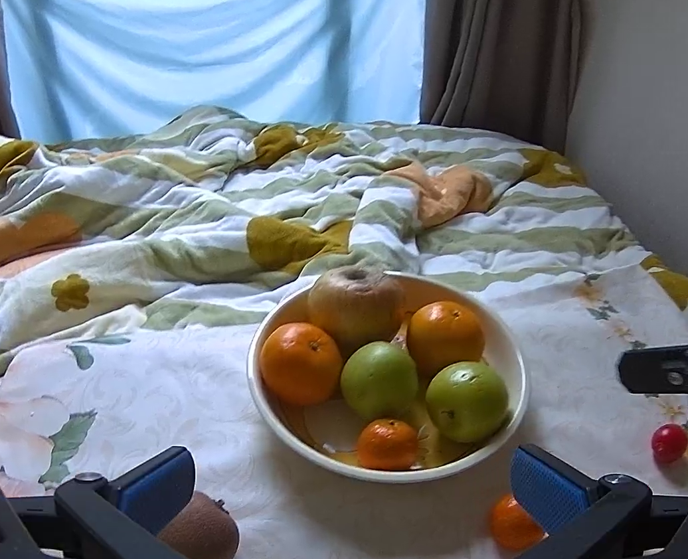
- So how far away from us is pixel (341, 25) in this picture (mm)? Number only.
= 1361
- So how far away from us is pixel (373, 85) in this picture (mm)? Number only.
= 1490
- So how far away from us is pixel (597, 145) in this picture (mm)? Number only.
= 1197
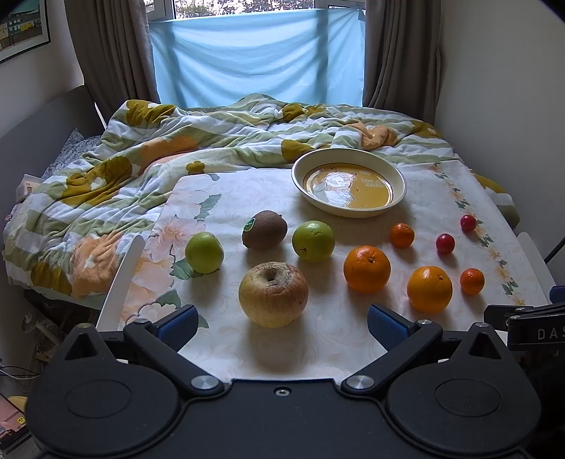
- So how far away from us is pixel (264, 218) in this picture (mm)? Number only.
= 341
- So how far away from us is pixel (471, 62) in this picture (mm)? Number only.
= 746
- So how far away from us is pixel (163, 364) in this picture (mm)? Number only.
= 66
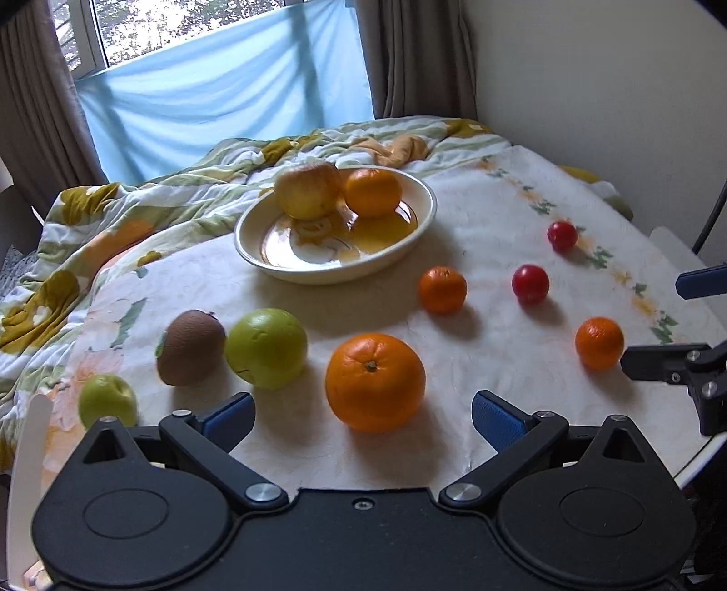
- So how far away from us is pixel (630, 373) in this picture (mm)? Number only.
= 128
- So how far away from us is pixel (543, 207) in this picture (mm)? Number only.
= 332
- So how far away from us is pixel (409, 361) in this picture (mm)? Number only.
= 179
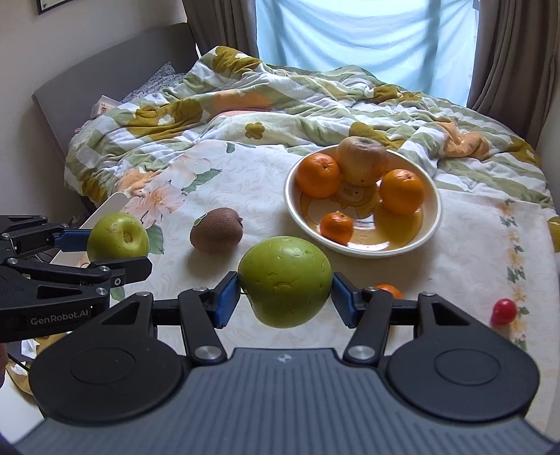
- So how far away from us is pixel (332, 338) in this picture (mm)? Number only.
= 216
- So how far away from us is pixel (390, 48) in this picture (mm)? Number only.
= 1128
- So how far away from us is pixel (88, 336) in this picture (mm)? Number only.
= 51
